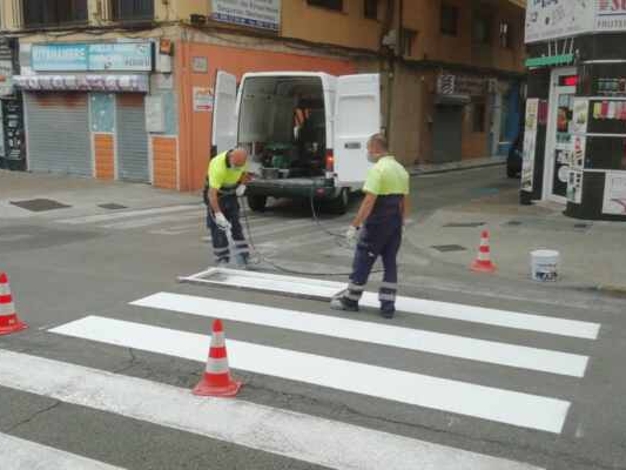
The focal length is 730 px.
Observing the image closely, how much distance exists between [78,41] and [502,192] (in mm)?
11589

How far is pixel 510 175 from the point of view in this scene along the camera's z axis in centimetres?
2354

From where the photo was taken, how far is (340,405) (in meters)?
5.01

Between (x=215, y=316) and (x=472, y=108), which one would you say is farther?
(x=472, y=108)

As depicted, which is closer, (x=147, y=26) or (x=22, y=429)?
(x=22, y=429)

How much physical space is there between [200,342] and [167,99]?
12364 mm

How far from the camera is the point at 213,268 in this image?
30.3 feet

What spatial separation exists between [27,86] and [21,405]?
54.5ft

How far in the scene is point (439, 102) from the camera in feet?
92.7

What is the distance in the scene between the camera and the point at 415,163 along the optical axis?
2754 centimetres

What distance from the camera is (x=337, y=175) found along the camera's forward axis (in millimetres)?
13922

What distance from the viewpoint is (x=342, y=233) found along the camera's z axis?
41.3 ft

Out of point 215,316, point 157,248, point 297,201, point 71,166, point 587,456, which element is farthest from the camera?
point 71,166

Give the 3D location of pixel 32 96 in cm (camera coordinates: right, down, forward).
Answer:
(-769, -378, 2017)

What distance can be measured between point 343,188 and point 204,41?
580 centimetres

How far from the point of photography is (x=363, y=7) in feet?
79.4

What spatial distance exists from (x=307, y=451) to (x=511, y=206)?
12.2 metres

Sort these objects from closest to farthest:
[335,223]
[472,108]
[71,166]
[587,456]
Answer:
1. [587,456]
2. [335,223]
3. [71,166]
4. [472,108]

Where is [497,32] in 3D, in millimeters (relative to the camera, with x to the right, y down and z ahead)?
(8392, -9218, 32968)

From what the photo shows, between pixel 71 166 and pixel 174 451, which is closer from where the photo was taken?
pixel 174 451

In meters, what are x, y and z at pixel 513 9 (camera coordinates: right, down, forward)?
(9.40, -10.52, 33.88)

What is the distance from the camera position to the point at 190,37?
17.4 meters

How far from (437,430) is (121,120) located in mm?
15810
